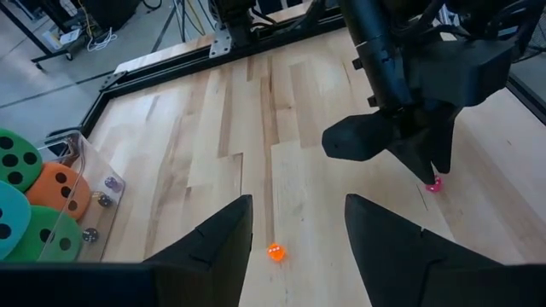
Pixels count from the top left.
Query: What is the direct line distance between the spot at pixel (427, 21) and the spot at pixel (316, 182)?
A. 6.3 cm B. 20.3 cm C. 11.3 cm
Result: B
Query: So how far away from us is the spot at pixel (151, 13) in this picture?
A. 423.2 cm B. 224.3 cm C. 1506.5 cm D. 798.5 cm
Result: A
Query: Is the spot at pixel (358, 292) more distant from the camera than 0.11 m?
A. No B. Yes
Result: B
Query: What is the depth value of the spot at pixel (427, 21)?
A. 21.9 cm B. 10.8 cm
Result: A
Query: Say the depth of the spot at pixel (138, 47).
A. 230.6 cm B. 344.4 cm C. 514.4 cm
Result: B
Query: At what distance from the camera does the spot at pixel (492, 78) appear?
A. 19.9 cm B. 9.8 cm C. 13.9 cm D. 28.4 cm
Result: A
